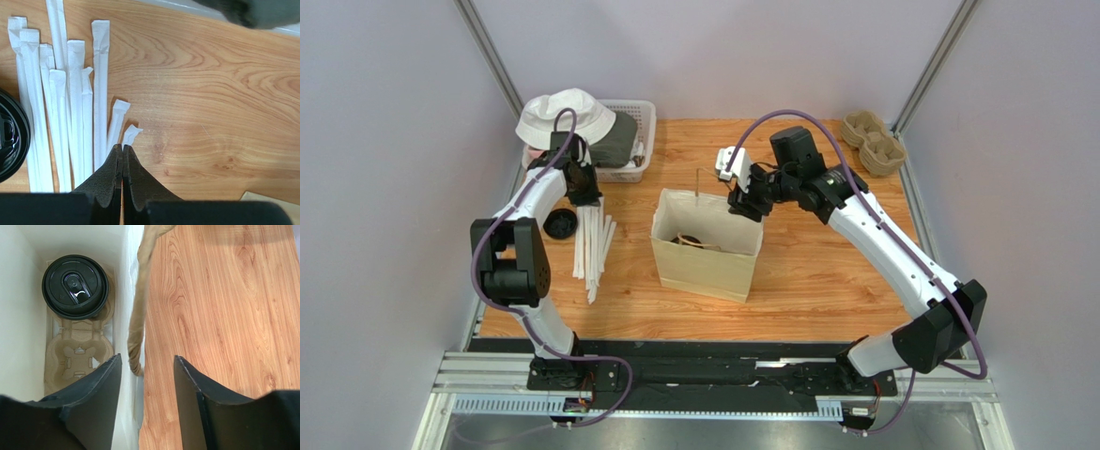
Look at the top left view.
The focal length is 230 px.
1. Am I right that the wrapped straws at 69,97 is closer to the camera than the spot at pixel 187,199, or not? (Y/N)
Y.
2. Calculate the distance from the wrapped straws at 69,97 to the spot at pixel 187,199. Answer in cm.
Straight line: 18.7 cm.
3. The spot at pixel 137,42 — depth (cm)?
I'd say 20.5 cm.
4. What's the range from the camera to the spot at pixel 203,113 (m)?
0.249 m from the camera.
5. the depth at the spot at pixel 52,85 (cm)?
It's about 19.3 cm away.
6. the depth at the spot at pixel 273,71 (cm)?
25.4 cm.
